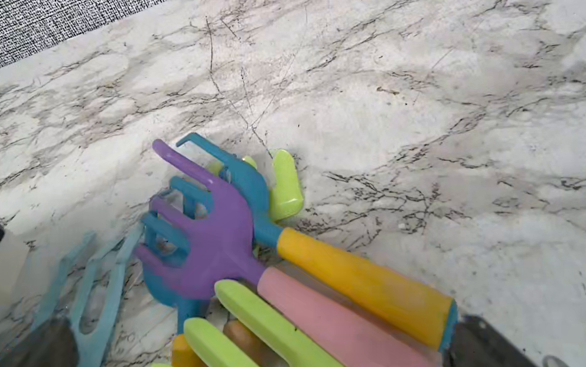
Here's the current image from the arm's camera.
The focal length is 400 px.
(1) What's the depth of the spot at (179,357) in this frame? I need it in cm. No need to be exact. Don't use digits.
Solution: Twenty-five centimetres.
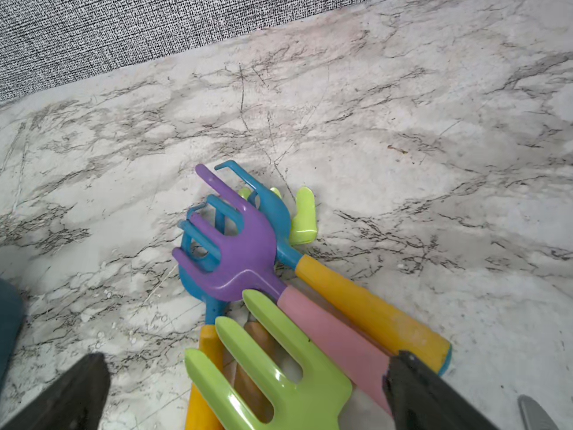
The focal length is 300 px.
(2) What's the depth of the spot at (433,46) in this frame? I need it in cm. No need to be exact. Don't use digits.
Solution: Thirty-eight centimetres.
